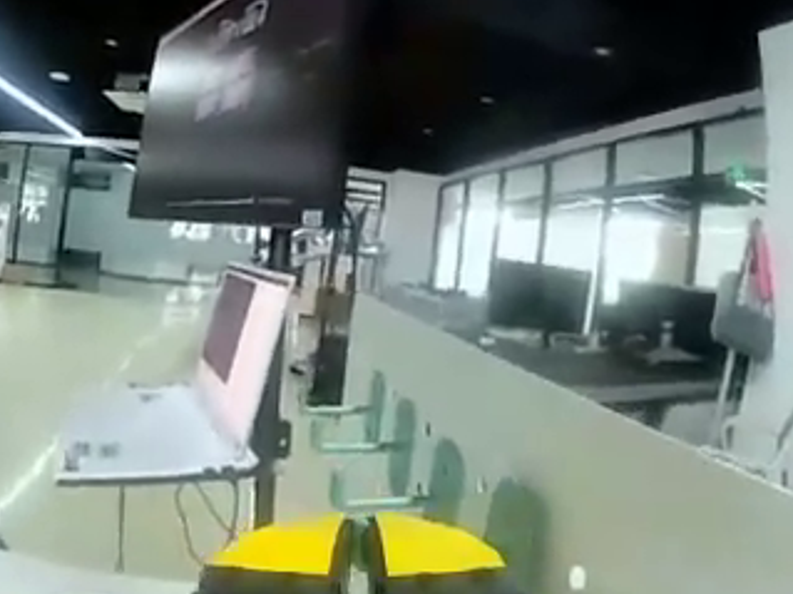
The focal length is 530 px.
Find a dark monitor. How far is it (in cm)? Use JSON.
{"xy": [530, 297], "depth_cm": 269.1}
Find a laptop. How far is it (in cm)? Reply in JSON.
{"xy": [187, 428], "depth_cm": 72.0}
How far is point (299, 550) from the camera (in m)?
0.069
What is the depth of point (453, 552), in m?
0.070
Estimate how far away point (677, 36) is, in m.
2.506
